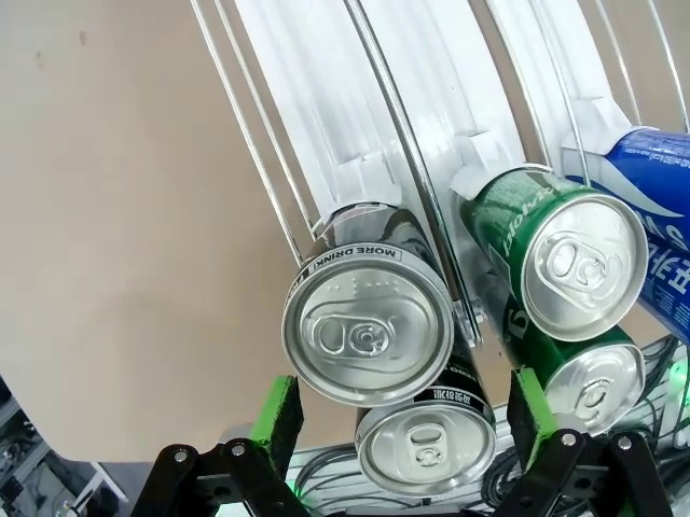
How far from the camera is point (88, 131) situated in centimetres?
25.2

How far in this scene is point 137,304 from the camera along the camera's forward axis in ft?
0.978

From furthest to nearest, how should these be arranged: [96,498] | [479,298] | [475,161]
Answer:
[96,498], [479,298], [475,161]

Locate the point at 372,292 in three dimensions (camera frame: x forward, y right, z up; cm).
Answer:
(11.4, 0.8, -0.9)

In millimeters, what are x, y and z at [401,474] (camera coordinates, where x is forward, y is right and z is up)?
(140, 23, -85)

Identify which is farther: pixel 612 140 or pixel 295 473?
pixel 295 473

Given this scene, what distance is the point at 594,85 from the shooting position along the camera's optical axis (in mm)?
202

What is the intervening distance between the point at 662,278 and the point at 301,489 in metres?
0.563

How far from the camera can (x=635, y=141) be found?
14.4cm

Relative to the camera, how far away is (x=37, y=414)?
1.253 feet

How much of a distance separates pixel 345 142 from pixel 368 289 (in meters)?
0.145

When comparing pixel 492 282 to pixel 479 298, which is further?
pixel 479 298

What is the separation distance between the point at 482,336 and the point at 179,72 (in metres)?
0.291

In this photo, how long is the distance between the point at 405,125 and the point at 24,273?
15.17 inches

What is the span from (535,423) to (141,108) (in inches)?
11.68

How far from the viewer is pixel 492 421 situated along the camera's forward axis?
0.131 metres

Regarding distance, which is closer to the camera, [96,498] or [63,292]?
[63,292]

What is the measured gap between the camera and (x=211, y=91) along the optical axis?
0.236m

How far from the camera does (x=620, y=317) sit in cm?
11.3

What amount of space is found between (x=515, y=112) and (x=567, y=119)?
3.7 cm

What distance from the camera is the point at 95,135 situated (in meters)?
0.253

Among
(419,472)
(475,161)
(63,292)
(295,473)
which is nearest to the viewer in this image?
(419,472)

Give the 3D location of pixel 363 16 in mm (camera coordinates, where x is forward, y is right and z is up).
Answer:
(207, 12, 151)
